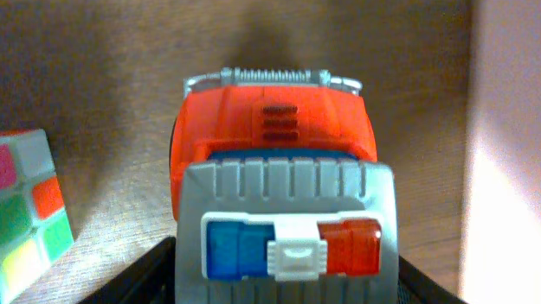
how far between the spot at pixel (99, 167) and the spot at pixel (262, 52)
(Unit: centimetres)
It comes to 9.0 centimetres.

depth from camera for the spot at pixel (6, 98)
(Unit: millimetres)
Estimated at 120 millimetres.

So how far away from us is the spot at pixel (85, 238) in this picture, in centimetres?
Depth: 13.7 centimetres.

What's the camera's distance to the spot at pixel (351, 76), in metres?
Approximately 0.122 metres.

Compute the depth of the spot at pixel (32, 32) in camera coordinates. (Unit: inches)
4.5 inches or so.

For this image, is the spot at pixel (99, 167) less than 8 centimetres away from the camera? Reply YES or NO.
NO

